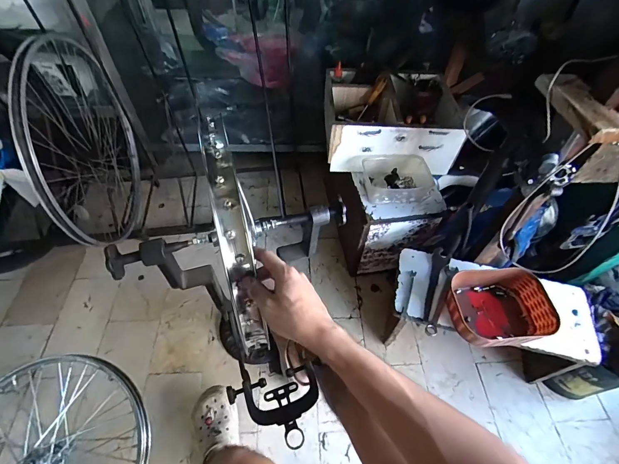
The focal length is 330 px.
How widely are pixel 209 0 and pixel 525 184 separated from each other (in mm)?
1536

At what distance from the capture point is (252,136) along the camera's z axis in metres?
1.326

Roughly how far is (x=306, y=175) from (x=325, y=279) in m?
0.409

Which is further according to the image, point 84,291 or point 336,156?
point 84,291

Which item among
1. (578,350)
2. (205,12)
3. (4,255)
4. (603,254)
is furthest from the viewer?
(205,12)

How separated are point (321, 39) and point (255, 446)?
1.304m

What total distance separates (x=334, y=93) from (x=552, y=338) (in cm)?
85.1

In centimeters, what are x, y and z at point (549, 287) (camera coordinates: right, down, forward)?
(59.6, 13.7, 81.7)

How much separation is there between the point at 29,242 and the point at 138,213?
31.8 cm

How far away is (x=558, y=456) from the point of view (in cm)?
80.3

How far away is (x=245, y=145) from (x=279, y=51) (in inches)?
13.80

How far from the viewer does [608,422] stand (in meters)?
0.860

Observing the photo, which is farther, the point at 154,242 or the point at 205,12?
the point at 205,12

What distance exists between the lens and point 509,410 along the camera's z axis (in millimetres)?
860

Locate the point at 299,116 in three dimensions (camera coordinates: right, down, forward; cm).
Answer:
(-3.5, -42.9, 122.1)

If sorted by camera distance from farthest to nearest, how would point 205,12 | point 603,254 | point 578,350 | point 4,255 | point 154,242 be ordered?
point 205,12 > point 4,255 > point 603,254 > point 578,350 > point 154,242

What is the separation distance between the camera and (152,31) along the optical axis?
1.248m

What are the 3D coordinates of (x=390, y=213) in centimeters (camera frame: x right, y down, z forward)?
(21.4, -4.9, 86.9)

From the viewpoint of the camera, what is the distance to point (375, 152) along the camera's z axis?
2.919 ft

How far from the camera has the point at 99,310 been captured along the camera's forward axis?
991 millimetres

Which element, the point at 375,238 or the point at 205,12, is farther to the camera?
the point at 205,12

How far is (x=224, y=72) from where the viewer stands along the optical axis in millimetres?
1318

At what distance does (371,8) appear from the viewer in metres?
1.367
